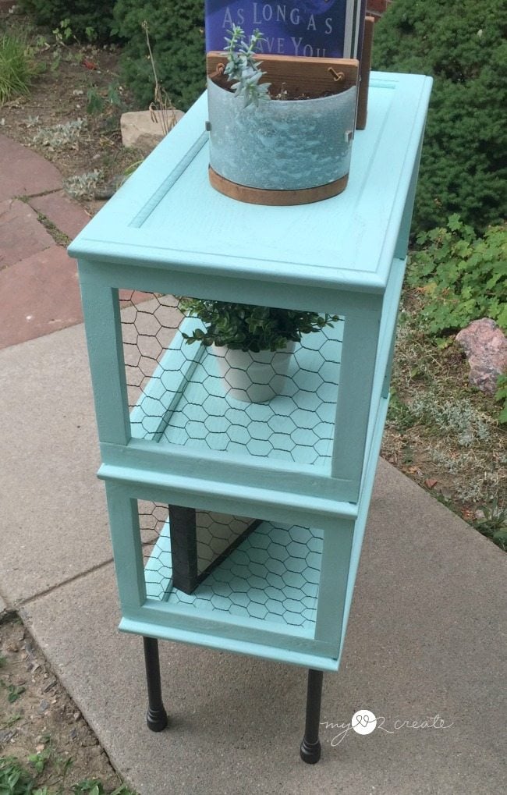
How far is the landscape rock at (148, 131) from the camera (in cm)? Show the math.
Endpoints: (120, 117), (182, 117)
Physical span ≈ 33.4 cm
Span in the image = 182 - 120 = 62 px
Focal length ≈ 780 px
Depth = focal length * physical span / span in the image = 780 * 33.4 / 62 = 420.2 cm
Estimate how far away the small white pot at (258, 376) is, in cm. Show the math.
Endpoints: (211, 350), (294, 350)
Physical span ≈ 16.2 cm
Span in the image = 294 - 211 = 83 px
Depth = focal length * physical span / span in the image = 780 * 16.2 / 83 = 152.2 cm
